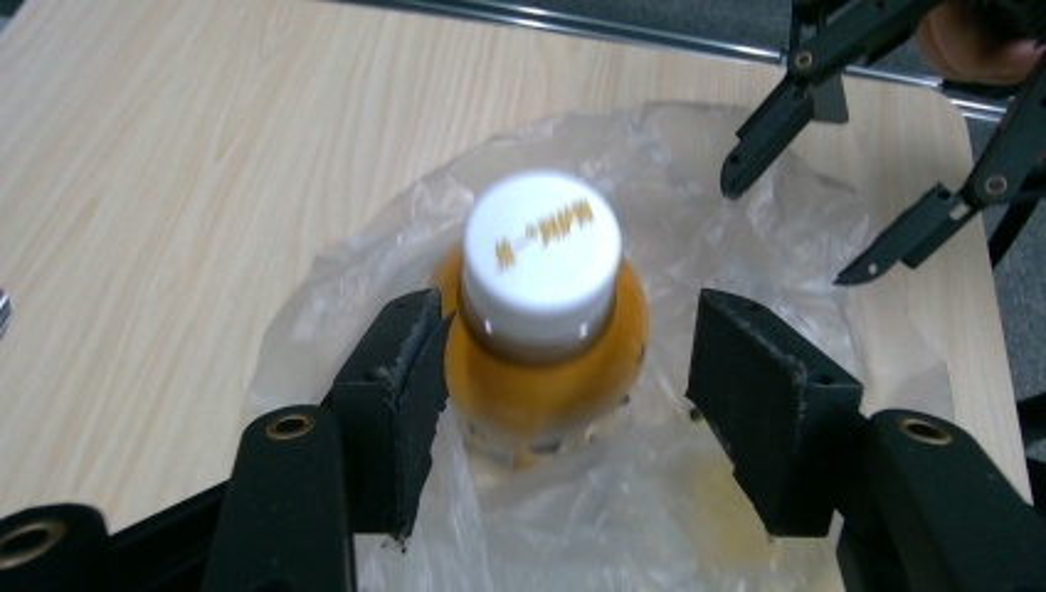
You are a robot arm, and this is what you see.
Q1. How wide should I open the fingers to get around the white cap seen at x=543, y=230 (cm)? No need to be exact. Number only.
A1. 3

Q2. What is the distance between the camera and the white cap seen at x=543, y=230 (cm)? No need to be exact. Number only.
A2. 10

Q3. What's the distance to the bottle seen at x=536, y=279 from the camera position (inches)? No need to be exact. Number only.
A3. 4

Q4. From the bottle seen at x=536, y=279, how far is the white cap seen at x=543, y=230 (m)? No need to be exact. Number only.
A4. 0.01

